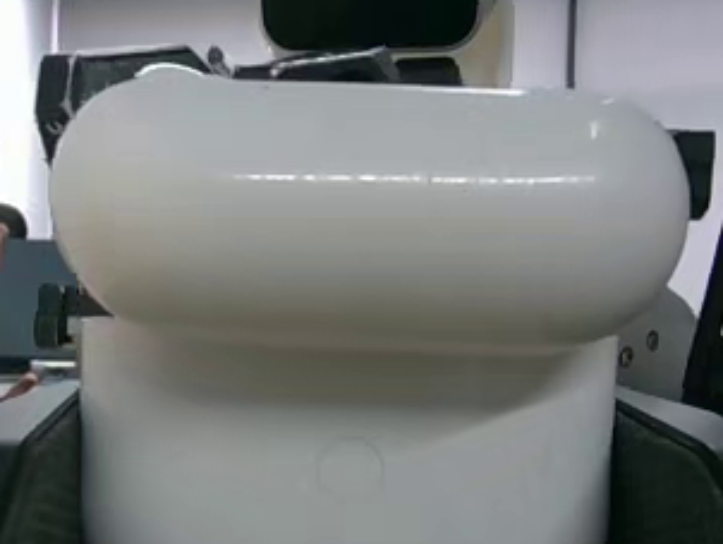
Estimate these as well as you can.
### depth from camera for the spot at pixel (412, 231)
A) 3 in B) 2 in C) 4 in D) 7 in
A

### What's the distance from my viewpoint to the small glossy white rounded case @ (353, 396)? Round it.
3 in.

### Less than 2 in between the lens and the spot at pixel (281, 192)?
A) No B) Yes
A

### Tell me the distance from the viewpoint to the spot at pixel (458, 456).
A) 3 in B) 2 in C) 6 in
A

